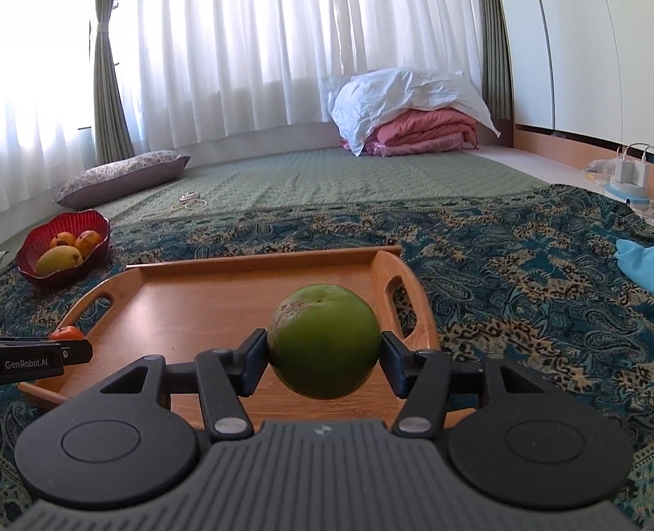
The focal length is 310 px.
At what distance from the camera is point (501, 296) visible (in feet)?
0.975

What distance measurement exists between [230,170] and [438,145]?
91.8cm

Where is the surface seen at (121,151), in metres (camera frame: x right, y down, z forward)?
(-1.157, -0.639, 1.415)

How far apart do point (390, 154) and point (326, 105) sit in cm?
51.1

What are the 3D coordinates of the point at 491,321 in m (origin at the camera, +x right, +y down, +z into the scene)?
(0.152, 0.052, 0.259)

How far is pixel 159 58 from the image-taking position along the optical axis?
1307mm

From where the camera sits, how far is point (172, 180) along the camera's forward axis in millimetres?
1298

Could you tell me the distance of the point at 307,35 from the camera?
4.331 feet

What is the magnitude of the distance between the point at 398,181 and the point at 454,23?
4.279ft

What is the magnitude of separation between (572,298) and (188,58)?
74.35 inches

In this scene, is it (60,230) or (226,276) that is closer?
(226,276)

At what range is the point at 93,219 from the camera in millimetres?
526

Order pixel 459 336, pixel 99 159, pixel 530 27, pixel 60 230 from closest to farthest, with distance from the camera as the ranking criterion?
pixel 459 336
pixel 60 230
pixel 530 27
pixel 99 159

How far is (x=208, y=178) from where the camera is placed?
1.177 meters

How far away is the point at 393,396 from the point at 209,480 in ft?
0.602

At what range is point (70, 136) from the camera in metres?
1.150

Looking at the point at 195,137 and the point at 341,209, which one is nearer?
the point at 341,209

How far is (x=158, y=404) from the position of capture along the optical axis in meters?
0.064

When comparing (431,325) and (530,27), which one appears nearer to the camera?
(431,325)

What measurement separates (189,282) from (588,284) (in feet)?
1.594

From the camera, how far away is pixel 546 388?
0.205 feet

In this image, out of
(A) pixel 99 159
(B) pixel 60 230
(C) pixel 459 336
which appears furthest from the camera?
(A) pixel 99 159

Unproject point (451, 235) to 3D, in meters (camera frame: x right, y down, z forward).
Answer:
(0.192, -0.046, 0.459)
